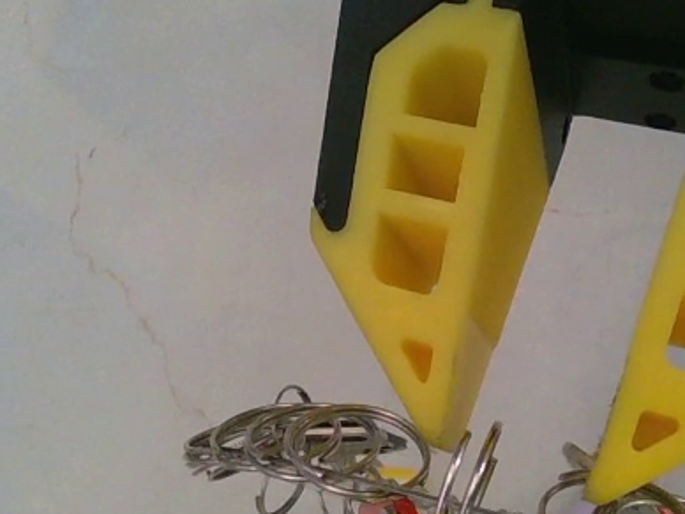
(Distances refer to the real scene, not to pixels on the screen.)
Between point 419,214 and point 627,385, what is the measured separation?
3.7cm

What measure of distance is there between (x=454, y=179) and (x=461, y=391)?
33mm

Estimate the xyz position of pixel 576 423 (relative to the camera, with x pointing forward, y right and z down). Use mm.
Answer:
(260, 92, 65)

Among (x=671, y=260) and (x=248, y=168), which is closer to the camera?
(x=671, y=260)

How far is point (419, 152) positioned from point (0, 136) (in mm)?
452

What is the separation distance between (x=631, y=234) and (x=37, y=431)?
305 mm

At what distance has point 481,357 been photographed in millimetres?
113

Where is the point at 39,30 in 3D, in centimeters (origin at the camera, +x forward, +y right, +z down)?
(51.8, -20.7, -15.5)

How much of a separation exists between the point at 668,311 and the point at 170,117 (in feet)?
1.259

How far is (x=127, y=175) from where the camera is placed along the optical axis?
0.421 m

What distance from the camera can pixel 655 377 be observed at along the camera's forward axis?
84 mm

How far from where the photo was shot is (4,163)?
18.54 inches

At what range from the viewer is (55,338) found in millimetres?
389

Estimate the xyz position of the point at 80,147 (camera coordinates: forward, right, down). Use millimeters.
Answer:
(448, -158, -66)

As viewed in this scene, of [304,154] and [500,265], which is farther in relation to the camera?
[304,154]

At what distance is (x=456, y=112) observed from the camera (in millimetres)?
105

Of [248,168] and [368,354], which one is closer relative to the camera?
[368,354]

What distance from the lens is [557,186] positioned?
12.11 inches

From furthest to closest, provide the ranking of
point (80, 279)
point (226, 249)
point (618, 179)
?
point (80, 279), point (226, 249), point (618, 179)

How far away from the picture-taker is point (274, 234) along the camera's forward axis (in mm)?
360

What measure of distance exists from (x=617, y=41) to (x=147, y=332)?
29.8 centimetres

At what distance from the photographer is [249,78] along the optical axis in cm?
41.6

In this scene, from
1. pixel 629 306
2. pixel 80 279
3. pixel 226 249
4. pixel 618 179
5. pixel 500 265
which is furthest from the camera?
pixel 80 279
